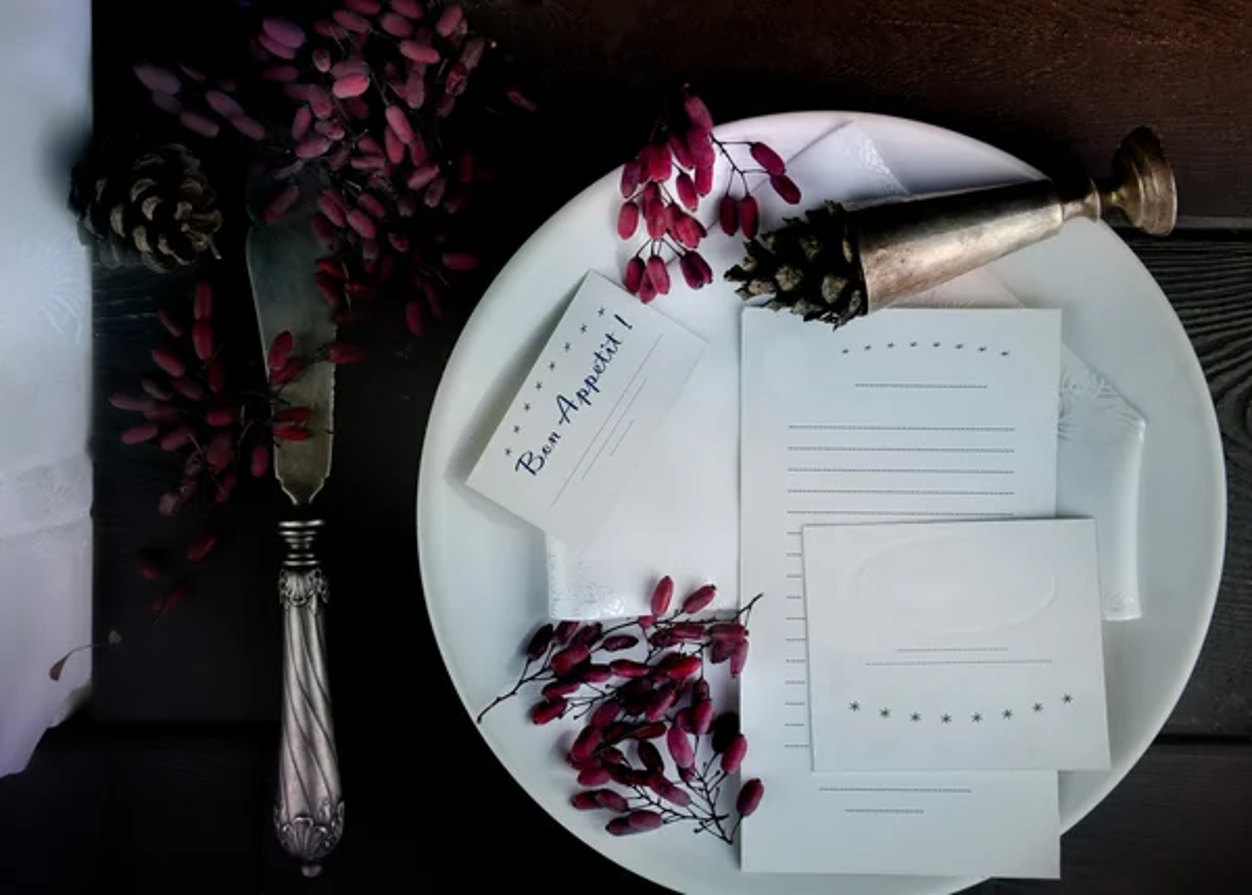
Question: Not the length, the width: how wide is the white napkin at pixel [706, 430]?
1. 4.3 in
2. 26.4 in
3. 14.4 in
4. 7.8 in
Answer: 4

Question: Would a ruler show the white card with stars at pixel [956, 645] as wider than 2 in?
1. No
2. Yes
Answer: 2

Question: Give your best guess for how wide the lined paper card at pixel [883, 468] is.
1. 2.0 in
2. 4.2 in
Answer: 2

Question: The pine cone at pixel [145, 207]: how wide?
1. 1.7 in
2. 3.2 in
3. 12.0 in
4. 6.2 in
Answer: 1

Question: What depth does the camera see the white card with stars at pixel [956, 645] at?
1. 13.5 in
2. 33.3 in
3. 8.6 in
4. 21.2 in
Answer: 4

